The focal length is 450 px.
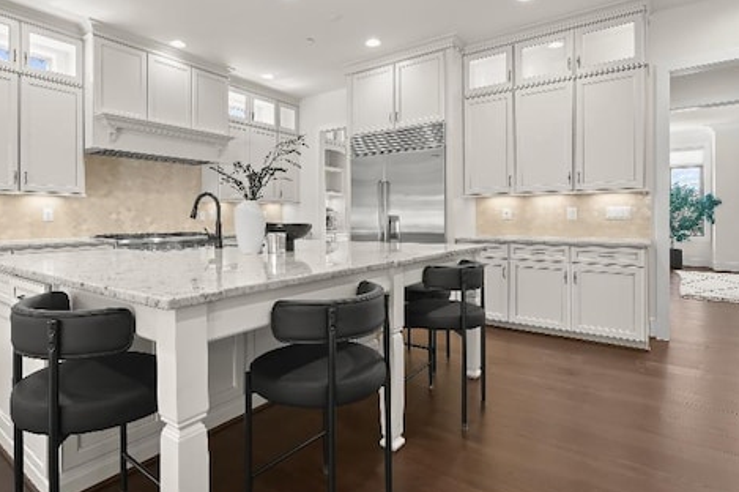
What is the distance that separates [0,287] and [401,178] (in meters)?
4.00

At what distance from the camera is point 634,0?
4122 millimetres

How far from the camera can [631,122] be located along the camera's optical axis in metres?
4.26

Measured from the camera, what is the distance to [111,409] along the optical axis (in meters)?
1.33

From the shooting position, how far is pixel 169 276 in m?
1.56

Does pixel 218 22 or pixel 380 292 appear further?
pixel 218 22

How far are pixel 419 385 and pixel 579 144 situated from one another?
2.91 m

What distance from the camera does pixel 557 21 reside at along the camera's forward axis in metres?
4.49

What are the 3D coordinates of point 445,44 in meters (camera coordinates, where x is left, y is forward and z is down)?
(-0.81, 4.85, -2.21)

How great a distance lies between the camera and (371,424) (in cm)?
253

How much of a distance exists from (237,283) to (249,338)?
3.50 feet

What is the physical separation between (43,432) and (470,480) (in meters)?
1.66

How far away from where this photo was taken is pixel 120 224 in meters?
4.87

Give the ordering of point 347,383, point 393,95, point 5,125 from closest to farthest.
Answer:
point 347,383, point 5,125, point 393,95

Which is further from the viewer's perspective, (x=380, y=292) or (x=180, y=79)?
(x=180, y=79)

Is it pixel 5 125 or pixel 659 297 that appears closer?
pixel 5 125

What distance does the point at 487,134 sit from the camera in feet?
16.2

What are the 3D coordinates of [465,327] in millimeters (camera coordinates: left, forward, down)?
(-530, 2604, 449)

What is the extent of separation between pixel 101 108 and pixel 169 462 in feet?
13.6

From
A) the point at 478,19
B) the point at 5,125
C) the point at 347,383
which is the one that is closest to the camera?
the point at 347,383

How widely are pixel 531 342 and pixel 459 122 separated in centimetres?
244

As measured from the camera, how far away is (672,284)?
25.3ft

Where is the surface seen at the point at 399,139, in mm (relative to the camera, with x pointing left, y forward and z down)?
(-338, 5245, -1265)
